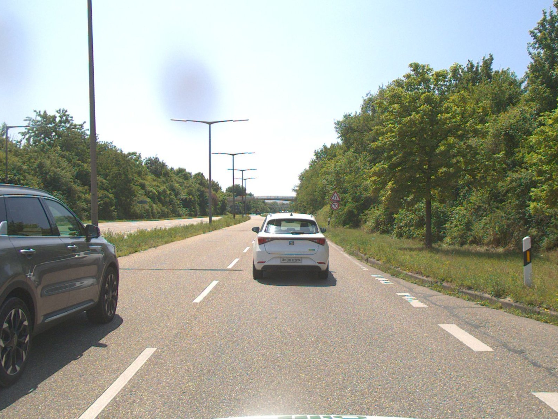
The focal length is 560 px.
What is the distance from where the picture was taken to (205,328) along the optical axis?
734 centimetres

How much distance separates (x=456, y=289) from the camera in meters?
10.6

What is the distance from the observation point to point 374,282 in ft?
40.6

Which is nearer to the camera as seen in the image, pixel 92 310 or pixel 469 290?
pixel 92 310

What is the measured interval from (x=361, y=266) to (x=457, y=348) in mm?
9525

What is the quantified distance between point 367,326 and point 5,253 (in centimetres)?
458

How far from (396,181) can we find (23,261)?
17550mm

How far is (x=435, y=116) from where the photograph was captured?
21.0 m

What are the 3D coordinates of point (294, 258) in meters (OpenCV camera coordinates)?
(0.32, 0.95, 11.51)

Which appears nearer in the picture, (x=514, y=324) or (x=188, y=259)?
(x=514, y=324)

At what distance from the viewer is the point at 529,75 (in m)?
26.9

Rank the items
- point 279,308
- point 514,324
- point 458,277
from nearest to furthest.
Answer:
point 514,324, point 279,308, point 458,277

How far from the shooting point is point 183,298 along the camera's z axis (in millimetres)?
9969

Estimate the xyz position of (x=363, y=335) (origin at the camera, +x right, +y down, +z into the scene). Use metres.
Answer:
(1.04, 1.48, 6.95)

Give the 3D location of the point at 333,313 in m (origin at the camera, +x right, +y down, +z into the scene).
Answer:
(0.84, 1.53, 8.69)

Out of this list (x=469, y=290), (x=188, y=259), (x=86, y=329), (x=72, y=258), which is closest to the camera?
(x=72, y=258)

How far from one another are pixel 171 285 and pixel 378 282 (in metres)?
4.47

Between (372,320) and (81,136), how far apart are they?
78627 millimetres

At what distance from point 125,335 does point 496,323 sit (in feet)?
16.4

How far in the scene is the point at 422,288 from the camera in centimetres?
1158

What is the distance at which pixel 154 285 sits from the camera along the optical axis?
462 inches

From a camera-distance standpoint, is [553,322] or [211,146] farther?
[211,146]

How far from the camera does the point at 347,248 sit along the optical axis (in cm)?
2315
